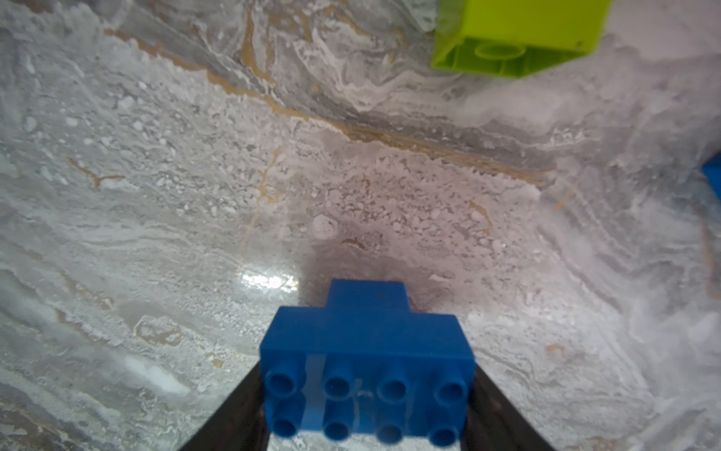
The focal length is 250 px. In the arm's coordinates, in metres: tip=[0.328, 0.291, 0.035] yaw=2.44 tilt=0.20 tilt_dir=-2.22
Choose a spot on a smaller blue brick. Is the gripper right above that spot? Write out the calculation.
Smaller blue brick: at (368, 297)
Where the gripper would land: (362, 365)
Offset right in the picture ≈ 0.002 m
Offset up in the picture ≈ 0.020 m
Picture right, in the arm's axes = (cos(yaw), sin(yaw)) = (cos(2.44), sin(2.44)) = (-0.764, 0.645)
Picture up, in the arm's axes = (-sin(yaw), cos(yaw)) = (-0.645, -0.764)
Move = offset right * picture right + offset up * picture up = 0.002 * (-0.764, 0.645) + 0.020 * (-0.645, -0.764) = (-0.014, -0.014) m
Goal = tip + move = (0.328, 0.291) + (-0.014, -0.014) = (0.314, 0.277) m
Distance to move = sqrt((-0.014)^2 + (-0.014)^2) = 0.01980 m
Lined up (within 0.02 m)? 0.01980 < 0.02, so yes
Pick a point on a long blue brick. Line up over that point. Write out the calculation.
Long blue brick: at (366, 351)
Where the gripper would land: (362, 365)
Offset right in the picture ≈ 0.002 m
Offset up in the picture ≈ 0.021 m
Picture right, in the arm's axes = (cos(yaw), sin(yaw)) = (cos(2.44), sin(2.44)) = (-0.764, 0.645)
Picture up, in the arm's axes = (-sin(yaw), cos(yaw)) = (-0.645, -0.764)
Move = offset right * picture right + offset up * picture up = 0.002 * (-0.764, 0.645) + 0.021 * (-0.645, -0.764) = (-0.015, -0.015) m
Goal = tip + move = (0.328, 0.291) + (-0.015, -0.015) = (0.313, 0.276) m
Distance to move = sqrt((-0.015)^2 + (-0.015)^2) = 0.021 m
Lined up already (within 0.02 m)? 0.021 >= 0.02, so no
